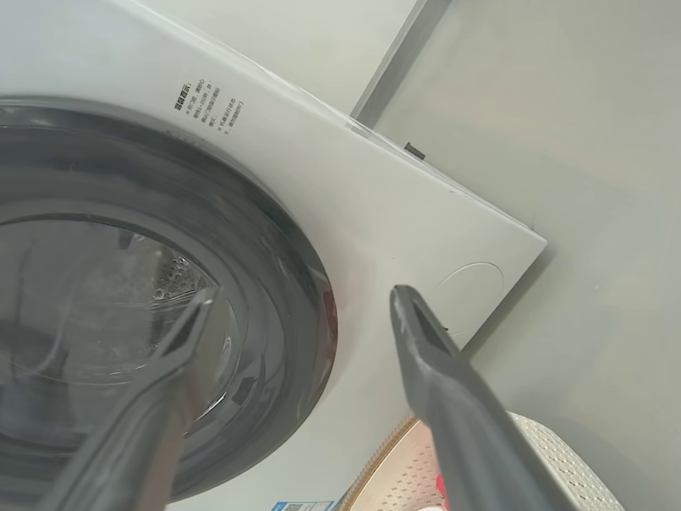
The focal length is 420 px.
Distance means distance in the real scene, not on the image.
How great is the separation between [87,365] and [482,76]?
0.821m

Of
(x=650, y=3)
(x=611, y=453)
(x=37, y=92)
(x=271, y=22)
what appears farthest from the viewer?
(x=271, y=22)

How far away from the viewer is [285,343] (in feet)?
1.472

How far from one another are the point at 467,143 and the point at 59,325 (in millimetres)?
714

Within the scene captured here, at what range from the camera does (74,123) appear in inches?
11.78

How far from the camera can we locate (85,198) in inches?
13.21

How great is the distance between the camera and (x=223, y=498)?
58.5 cm

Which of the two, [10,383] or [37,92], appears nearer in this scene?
[37,92]

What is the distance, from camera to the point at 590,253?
0.528 meters

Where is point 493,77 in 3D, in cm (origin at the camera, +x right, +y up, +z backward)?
(28.2, 32.9, -80.3)

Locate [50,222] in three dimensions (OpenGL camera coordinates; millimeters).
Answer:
(-251, 29, -349)

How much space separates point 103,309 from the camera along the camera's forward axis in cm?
43.5

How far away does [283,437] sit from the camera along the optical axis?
493mm

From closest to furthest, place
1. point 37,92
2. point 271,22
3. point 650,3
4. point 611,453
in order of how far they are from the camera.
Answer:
point 37,92
point 611,453
point 650,3
point 271,22

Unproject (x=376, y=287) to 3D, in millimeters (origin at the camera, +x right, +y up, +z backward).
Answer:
(41, -37, -481)

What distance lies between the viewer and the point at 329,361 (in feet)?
1.549

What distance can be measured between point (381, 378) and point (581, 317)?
0.259 metres

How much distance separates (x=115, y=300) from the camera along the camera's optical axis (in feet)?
1.425

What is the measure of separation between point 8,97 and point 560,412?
61.6 centimetres

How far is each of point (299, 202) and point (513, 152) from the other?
1.460 feet

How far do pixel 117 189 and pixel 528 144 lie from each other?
1.960ft

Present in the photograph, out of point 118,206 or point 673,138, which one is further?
point 673,138

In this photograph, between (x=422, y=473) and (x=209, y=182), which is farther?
(x=422, y=473)
